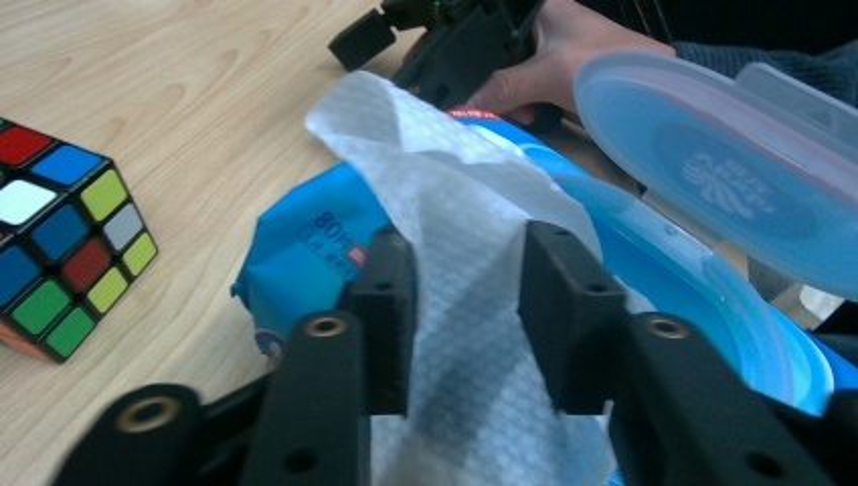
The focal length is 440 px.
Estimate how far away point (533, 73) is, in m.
0.231
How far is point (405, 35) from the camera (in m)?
0.345
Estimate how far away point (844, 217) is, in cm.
9.1
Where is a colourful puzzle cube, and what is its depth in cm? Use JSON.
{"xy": [79, 248], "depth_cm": 14.8}
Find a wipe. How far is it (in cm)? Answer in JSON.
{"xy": [460, 189], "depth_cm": 10.0}
